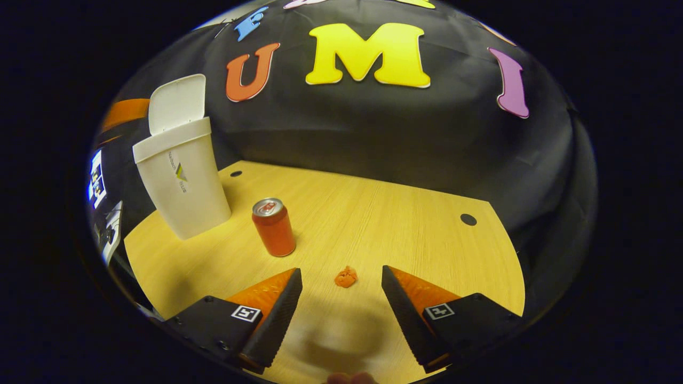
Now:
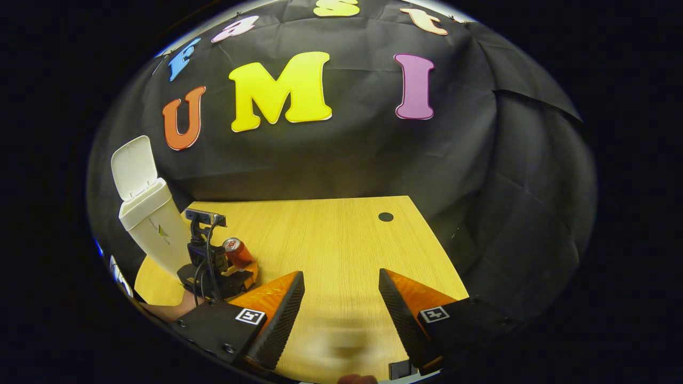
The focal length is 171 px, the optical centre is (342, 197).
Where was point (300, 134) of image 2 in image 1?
[389, 97]
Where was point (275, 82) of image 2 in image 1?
[364, 42]
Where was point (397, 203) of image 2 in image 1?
[480, 207]
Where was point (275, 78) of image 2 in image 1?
[364, 38]
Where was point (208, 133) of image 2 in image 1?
[276, 85]
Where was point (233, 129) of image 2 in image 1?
[308, 81]
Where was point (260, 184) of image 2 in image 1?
[325, 150]
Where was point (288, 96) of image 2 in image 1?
[380, 56]
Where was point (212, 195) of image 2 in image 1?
[264, 155]
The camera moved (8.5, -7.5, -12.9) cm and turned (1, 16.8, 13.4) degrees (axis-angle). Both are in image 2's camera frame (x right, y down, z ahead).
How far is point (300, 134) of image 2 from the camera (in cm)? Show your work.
Same point in image 1: (389, 97)
Lens distortion: too large to triangulate
Depth by eye ~ 53.1 cm
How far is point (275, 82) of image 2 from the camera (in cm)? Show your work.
Same point in image 1: (364, 42)
Lens distortion: too large to triangulate
Depth by eye ~ 41.0 cm
